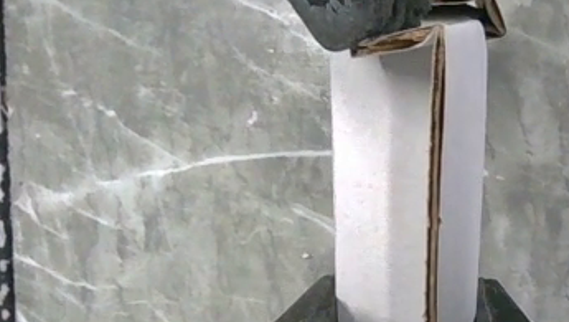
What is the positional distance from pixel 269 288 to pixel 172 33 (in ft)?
0.285

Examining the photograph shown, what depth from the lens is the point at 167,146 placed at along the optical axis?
247mm

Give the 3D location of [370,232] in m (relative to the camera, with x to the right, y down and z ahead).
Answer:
(0.014, 0.012, 0.119)

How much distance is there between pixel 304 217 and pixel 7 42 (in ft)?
0.390

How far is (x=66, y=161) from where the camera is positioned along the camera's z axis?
10.29 inches

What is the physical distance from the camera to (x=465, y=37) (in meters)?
0.111

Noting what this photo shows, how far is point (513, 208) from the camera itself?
0.668 ft

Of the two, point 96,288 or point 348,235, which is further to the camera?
point 96,288

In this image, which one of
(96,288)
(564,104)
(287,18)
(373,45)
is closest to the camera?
(373,45)

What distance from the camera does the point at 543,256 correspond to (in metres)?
0.201

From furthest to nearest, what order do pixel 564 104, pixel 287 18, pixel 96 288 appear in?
pixel 96 288
pixel 287 18
pixel 564 104

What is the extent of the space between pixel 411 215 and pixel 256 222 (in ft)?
0.412

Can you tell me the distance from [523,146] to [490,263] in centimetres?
3.7

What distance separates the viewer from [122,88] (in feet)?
0.825

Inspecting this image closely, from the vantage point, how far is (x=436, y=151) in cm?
11.0

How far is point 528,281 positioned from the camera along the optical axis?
20.3 centimetres

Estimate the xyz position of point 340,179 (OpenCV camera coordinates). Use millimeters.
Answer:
(10, 3, 121)

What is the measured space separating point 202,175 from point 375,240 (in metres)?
0.131

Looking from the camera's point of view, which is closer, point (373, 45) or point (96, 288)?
point (373, 45)

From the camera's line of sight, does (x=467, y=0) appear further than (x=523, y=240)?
No

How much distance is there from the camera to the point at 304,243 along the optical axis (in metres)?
0.230

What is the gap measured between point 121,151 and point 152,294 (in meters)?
0.049

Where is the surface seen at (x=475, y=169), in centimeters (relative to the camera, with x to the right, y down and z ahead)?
(3.2, 0.1, 11.7)
